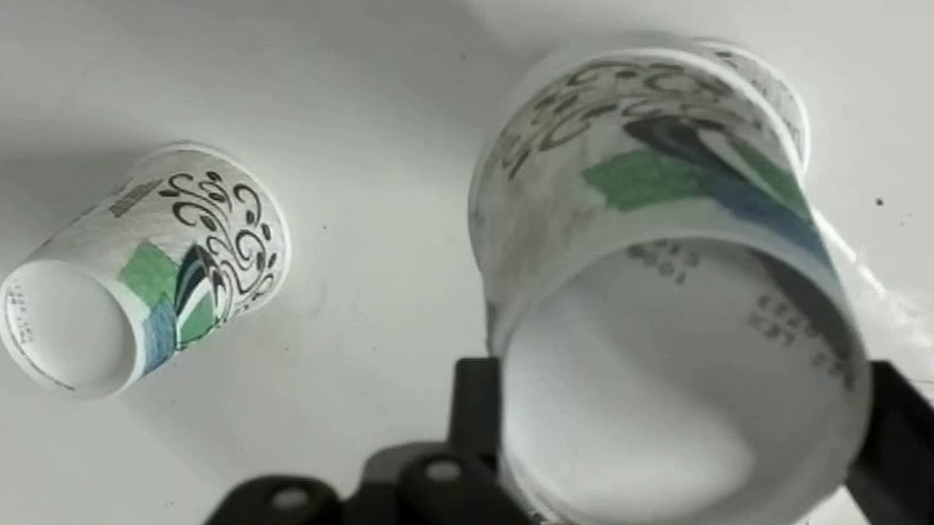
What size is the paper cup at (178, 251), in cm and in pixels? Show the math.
Real size ≈ 12.8 cm
Edge pixels: (35, 377), (258, 183)
Size in the image = sqrt((258 - 35)^2 + (377 - 183)^2) = 296 px
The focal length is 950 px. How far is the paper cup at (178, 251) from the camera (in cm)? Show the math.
Distance from the camera = focal length * real size / size in the image = 950 * 12.8 / 296 = 41.1 cm
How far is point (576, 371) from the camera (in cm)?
18.0
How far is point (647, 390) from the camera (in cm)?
17.7
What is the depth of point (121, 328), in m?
0.359
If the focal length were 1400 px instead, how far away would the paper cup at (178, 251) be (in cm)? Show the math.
Distance from the camera = focal length * real size / size in the image = 1400 * 12.8 / 296 = 60.5 cm
